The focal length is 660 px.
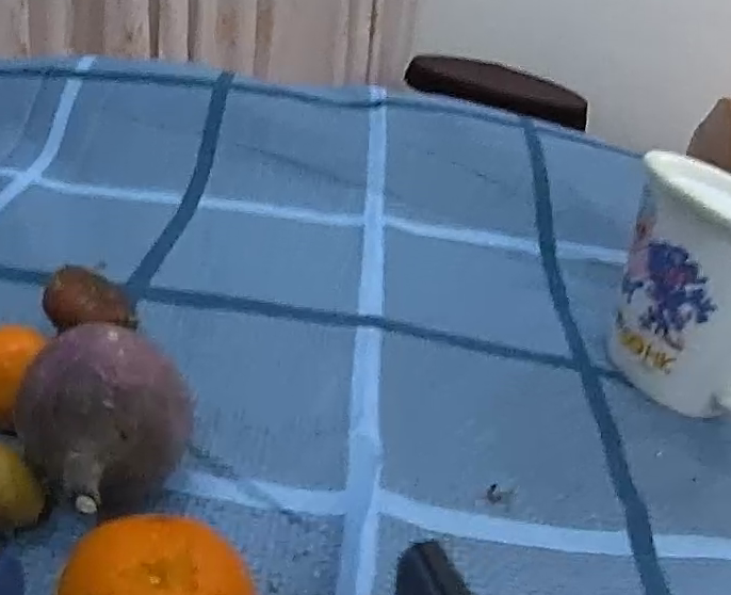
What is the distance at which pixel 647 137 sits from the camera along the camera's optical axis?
2315mm

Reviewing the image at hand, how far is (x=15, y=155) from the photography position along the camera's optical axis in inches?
14.72

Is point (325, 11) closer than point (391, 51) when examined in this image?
Yes

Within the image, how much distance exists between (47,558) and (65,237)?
0.198 metres

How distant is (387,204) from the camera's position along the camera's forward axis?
1.255ft

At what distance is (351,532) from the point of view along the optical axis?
0.182 meters

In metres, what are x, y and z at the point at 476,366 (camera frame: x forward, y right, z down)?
(0.271, 0.047, 0.028)

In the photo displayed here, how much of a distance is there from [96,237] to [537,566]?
255 millimetres

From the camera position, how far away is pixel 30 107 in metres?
0.397

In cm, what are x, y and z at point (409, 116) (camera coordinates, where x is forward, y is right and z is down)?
(41.5, 3.2, -11.7)

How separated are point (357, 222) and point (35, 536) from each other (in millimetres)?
251

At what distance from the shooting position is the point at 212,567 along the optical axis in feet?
0.420

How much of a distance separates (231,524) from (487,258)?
22.4cm

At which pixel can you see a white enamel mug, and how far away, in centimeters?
(705, 296), 24.9 centimeters

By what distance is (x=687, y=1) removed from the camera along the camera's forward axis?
203.0 cm

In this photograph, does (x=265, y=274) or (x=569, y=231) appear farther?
(x=569, y=231)

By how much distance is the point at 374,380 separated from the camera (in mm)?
248

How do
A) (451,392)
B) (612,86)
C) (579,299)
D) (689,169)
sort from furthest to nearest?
1. (612,86)
2. (579,299)
3. (689,169)
4. (451,392)
